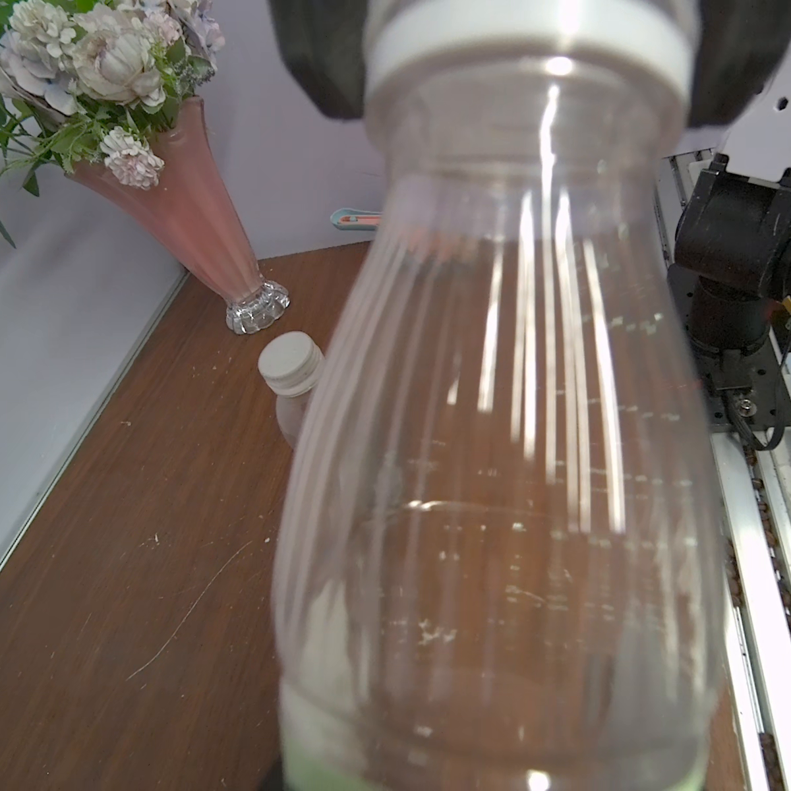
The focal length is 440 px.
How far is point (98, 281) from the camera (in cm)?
60.7
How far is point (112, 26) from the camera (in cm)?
34.0
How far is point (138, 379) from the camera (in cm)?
61.2
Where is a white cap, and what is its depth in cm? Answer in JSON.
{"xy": [289, 364], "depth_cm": 28.8}
